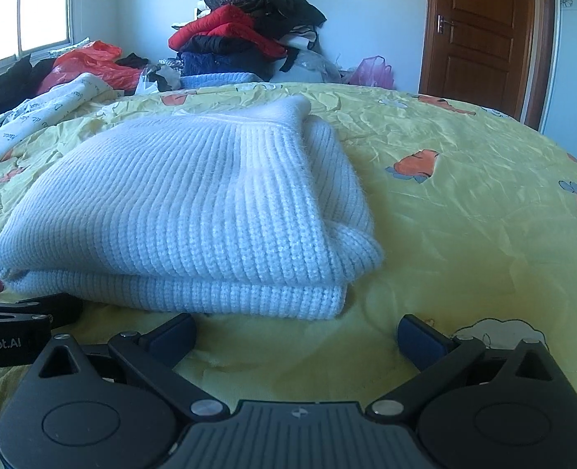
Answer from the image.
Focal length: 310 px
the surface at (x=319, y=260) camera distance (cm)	11.3
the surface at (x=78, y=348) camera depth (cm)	6.9
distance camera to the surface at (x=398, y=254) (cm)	17.8
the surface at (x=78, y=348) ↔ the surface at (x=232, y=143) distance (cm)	14.2
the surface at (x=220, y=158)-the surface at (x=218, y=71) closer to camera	surface at (x=220, y=158)
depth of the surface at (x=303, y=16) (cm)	170.0
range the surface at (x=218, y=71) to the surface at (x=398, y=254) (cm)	160.0
